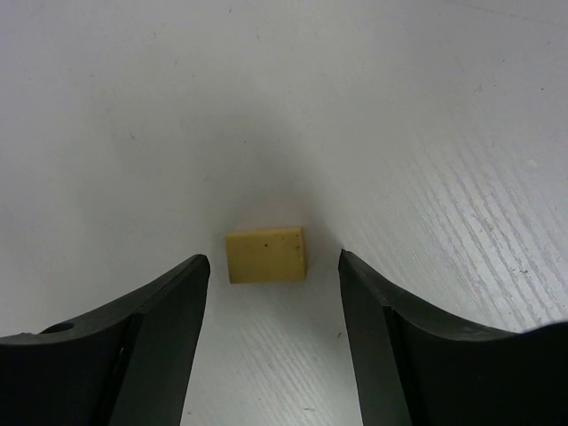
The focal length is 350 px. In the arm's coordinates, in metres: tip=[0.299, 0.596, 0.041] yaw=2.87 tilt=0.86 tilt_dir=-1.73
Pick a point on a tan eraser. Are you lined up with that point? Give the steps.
Tan eraser: at (261, 255)
Going straight down, the gripper lands at: (273, 260)
Offset right in the image ≈ -0.004 m
Offset up in the image ≈ 0.003 m
Image right, in the arm's axes = (cos(yaw), sin(yaw)) = (cos(2.87), sin(2.87)) = (-0.963, 0.268)
Image up, in the arm's axes = (-sin(yaw), cos(yaw)) = (-0.268, -0.963)
Move = offset right × image right + offset up × image up = -0.004 × (-0.963, 0.268) + 0.003 × (-0.268, -0.963) = (0.003, -0.004) m
Goal = tip + move = (0.299, 0.596) + (0.003, -0.004) = (0.302, 0.592) m
Distance to move = √(0.003² + (-0.004)²) = 0.005 m
Lined up (within 0.02 m)? 0.005 < 0.02, so yes
